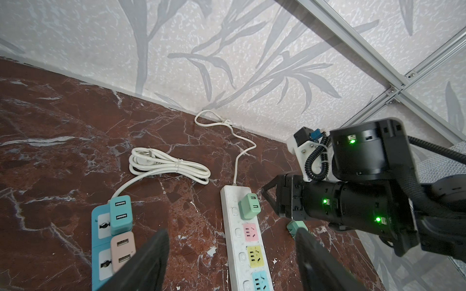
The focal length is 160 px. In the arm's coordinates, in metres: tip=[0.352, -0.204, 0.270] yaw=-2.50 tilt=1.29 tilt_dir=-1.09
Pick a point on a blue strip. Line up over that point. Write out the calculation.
Blue strip: at (95, 227)
Spot straight below the gripper: below the image
Offset right in the image ≈ -0.104 m
Offset up in the image ≈ 0.064 m
Image right, in the arm's axes = (cos(yaw), sin(yaw)) = (cos(-2.50), sin(-2.50)) = (-0.801, -0.598)
Image up, in the arm's axes = (-sin(yaw), cos(yaw)) = (0.598, -0.801)
Move = offset right · image right + offset up · image up = -0.104 · (-0.801, -0.598) + 0.064 · (0.598, -0.801) = (0.122, 0.011) m
Goal = tip + move = (0.352, -0.204) + (0.122, 0.011) = (0.474, -0.193) m
Distance to move = √(0.122² + 0.011²) = 0.122 m
Already lined up (within 0.02 m)? 0.122 ≥ 0.02, so no
